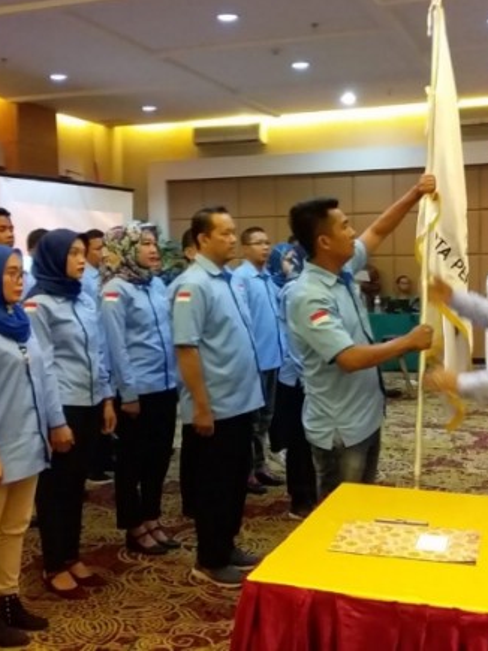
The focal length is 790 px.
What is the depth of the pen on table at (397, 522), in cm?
184.2
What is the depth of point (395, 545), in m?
1.712
